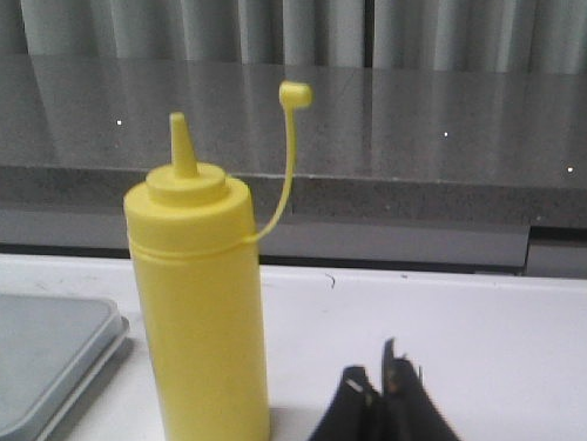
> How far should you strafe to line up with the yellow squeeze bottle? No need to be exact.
left 0.09 m
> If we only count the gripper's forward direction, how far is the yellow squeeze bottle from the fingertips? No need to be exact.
about 0.16 m
